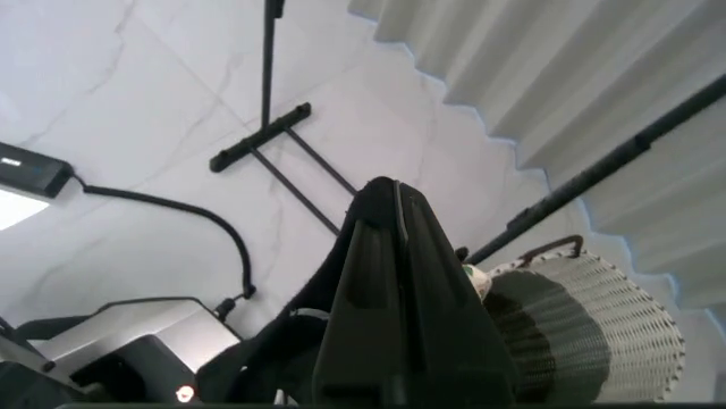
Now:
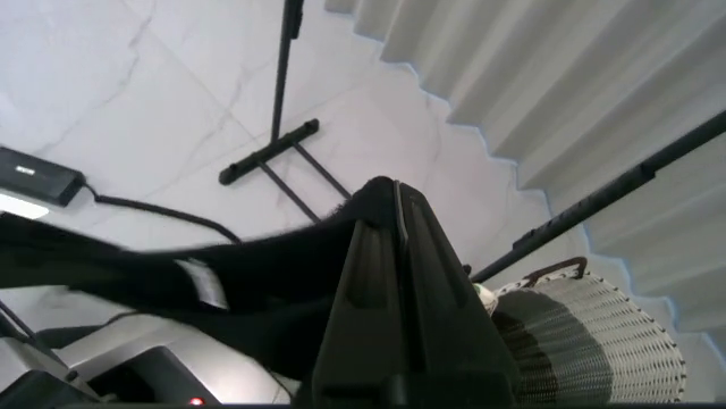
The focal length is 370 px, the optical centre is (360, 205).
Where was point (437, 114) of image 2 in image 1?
[433, 94]
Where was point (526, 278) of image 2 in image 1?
[521, 259]
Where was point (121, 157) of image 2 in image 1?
[110, 146]
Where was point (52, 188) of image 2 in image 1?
[39, 179]
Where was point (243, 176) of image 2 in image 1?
[234, 163]
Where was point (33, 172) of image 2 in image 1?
[19, 163]
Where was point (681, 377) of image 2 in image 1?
[679, 355]
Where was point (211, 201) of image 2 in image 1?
[202, 189]
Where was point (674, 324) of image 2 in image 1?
[676, 301]
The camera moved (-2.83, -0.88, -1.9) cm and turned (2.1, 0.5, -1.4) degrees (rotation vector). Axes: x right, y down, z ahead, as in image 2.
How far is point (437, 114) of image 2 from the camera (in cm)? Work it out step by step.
In image 1: (433, 94)
Lens distortion: small
Without the rotation = (433, 94) rotated by (-2.1, -0.5, 1.4) degrees = (431, 111)
Disparity in x = 431 − 437 = -6 px, too small to triangulate
Depth by eye ≈ 155.8 cm
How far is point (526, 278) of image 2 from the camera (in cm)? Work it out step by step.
In image 1: (521, 259)
Lens distortion: small
Without the rotation = (521, 259) rotated by (-2.1, -0.5, 1.4) degrees = (517, 277)
Disparity in x = 517 − 526 = -9 px, too small to triangulate
Depth by eye ≈ 72.0 cm
